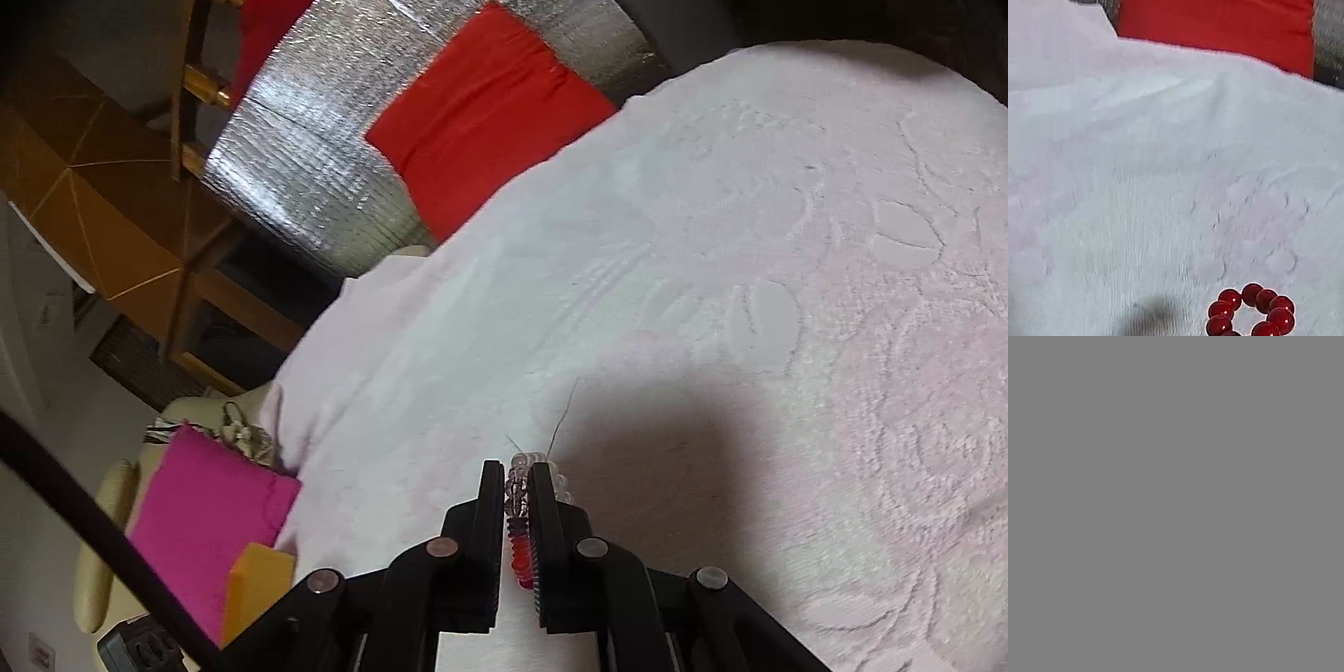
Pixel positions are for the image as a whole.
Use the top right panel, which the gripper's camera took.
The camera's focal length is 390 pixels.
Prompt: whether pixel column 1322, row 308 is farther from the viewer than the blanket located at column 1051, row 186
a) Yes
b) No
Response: b)

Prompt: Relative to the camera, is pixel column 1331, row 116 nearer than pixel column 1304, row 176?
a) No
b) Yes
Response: a)

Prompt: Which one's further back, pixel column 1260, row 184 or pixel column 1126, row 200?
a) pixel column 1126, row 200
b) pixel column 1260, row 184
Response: b)

